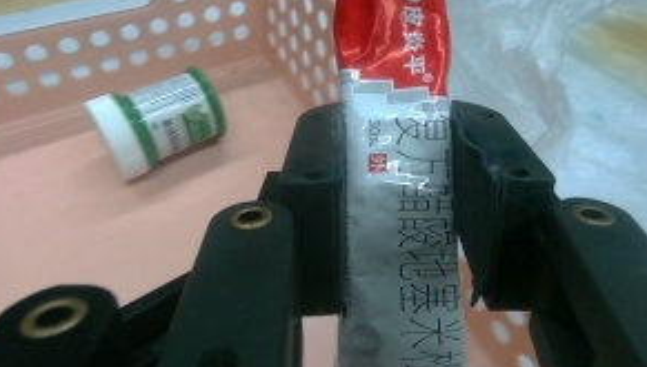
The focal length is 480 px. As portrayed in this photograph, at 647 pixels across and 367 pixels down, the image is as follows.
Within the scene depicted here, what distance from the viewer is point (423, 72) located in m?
0.09

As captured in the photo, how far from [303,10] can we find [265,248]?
196 mm

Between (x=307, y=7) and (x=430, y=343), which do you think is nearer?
(x=430, y=343)

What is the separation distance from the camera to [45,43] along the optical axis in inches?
9.97

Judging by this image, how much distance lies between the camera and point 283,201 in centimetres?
8.1

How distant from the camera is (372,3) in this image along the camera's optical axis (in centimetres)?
8.8

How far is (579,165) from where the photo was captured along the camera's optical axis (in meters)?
0.26

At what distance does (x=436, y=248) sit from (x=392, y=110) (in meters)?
0.03

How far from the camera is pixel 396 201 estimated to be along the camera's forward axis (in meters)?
0.09

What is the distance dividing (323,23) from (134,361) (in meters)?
0.19

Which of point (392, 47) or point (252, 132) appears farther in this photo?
point (252, 132)

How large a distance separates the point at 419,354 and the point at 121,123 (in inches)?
7.21

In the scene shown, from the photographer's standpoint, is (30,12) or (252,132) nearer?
(252,132)

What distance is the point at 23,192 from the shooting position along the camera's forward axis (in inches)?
9.65

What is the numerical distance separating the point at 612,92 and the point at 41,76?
1.105 ft

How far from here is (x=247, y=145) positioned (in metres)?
0.27

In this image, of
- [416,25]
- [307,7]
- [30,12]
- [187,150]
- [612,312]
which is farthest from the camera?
[30,12]

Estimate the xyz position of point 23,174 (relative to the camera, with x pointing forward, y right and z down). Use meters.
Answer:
(0.252, -0.147, -0.005)

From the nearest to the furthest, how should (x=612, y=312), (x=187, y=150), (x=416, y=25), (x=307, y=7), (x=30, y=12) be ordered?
(x=612, y=312), (x=416, y=25), (x=307, y=7), (x=187, y=150), (x=30, y=12)

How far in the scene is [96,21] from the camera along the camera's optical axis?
25.7cm

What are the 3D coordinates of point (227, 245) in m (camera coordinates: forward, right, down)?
(0.071, -0.014, 0.009)

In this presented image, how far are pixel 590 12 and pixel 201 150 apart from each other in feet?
1.02

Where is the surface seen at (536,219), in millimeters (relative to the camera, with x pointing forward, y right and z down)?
(76, 35, 6)
